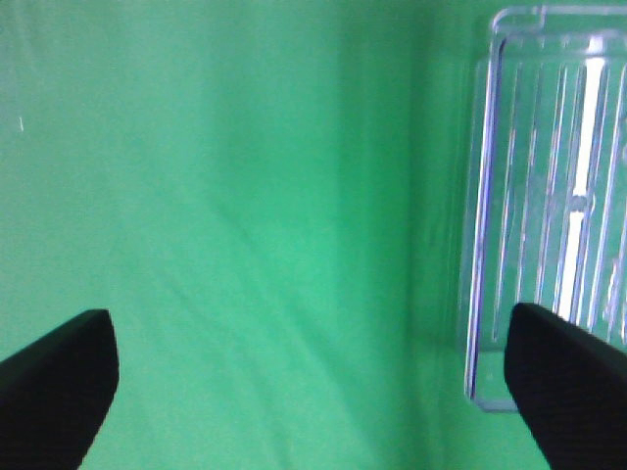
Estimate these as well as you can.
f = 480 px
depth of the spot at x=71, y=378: 9.9cm
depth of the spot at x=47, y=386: 9.1cm
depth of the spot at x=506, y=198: 27.0cm
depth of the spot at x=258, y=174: 27.0cm
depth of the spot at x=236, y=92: 26.1cm
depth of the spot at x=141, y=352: 29.6cm
